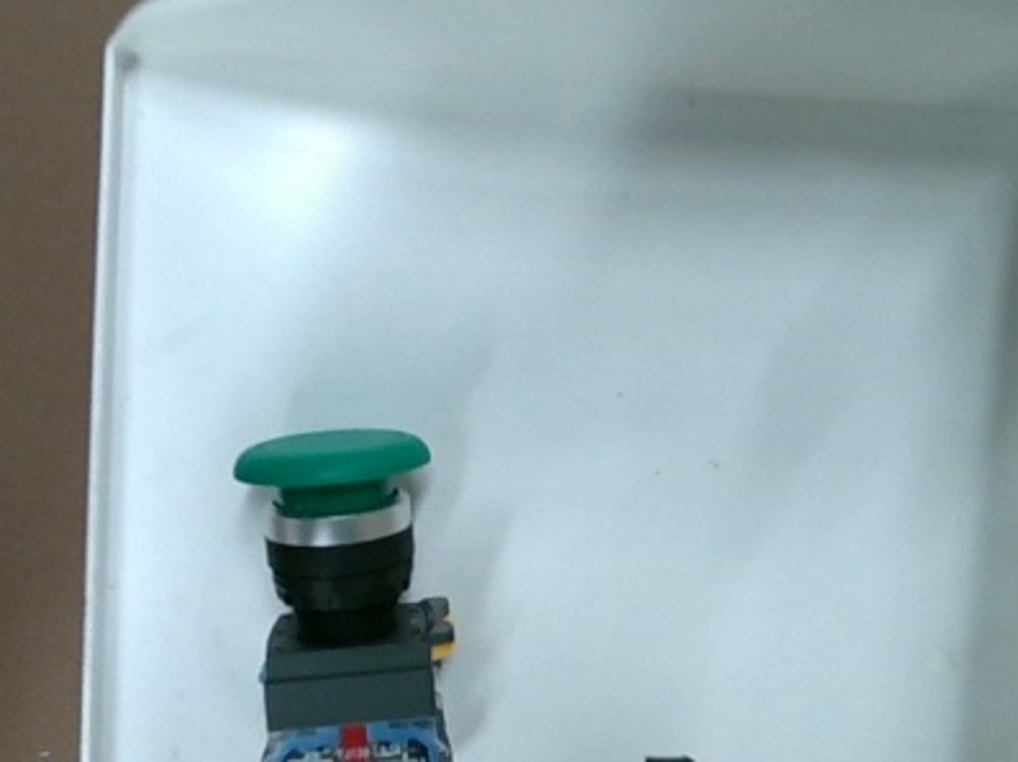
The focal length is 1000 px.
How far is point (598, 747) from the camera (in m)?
0.233
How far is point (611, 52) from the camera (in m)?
0.211
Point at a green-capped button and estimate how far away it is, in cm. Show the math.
Pixel: (326, 470)
Edges: (242, 480), (421, 466)
Size in pixels = √((421 - 242)² + (480 - 466)²) = 180 px
True size ≈ 3.4 cm
Depth = focal length · true size / size in pixels = 1000 · 3.4 / 180 = 18.9 cm
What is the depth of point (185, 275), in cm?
22.1
